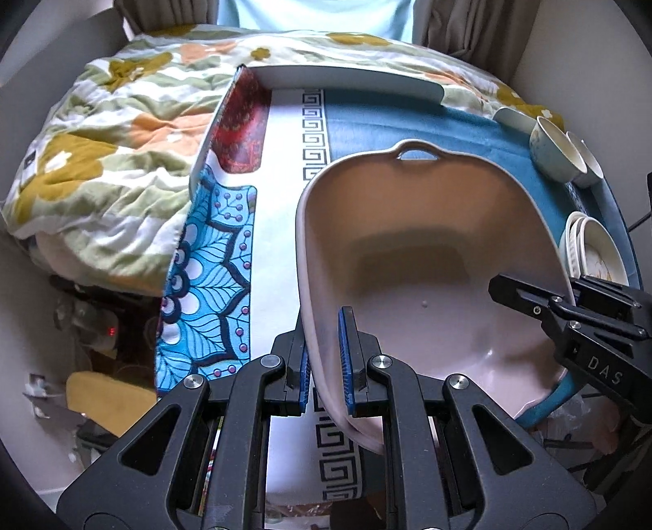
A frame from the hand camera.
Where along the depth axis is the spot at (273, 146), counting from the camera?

approximately 0.223 metres

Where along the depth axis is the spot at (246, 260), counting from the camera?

approximately 0.176 metres

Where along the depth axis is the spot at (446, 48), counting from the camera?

approximately 0.894 metres

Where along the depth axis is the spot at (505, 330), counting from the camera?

approximately 0.136 metres

